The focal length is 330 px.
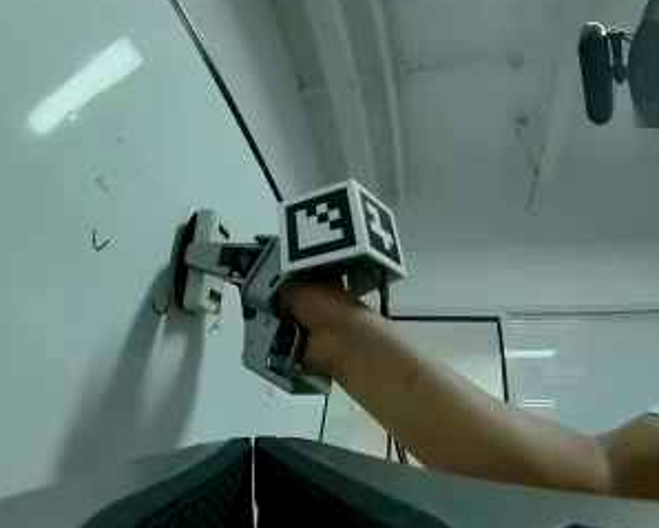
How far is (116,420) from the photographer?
22.9 cm

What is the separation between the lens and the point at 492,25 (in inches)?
72.72

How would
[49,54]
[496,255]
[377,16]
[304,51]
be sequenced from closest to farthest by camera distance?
[49,54] → [377,16] → [304,51] → [496,255]

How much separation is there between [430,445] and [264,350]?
140 mm

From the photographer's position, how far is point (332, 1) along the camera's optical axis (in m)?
1.425

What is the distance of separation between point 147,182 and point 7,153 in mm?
142

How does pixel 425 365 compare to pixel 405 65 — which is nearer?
pixel 425 365

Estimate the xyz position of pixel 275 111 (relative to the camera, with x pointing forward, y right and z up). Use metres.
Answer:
(1.743, -0.270, 0.843)

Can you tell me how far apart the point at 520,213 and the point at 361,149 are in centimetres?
141.9

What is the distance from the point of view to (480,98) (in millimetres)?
2271

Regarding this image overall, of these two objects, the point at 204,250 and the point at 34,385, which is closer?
the point at 34,385

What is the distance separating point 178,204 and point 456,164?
2.795 m

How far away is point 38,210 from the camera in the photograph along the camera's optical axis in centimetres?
17.8

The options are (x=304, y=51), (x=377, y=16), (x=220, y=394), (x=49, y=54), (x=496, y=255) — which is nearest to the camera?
(x=49, y=54)

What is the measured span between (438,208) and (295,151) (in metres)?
1.352

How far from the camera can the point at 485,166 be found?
272.9cm

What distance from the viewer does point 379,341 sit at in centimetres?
23.5

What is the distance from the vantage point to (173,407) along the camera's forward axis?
0.990 ft

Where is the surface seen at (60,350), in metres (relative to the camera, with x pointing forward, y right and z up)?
(0.187, -0.192, -0.063)

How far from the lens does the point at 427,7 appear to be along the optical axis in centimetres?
180.2

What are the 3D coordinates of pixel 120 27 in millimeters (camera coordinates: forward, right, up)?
(255, -196, 247)

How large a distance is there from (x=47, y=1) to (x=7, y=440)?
348mm

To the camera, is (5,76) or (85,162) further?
(85,162)
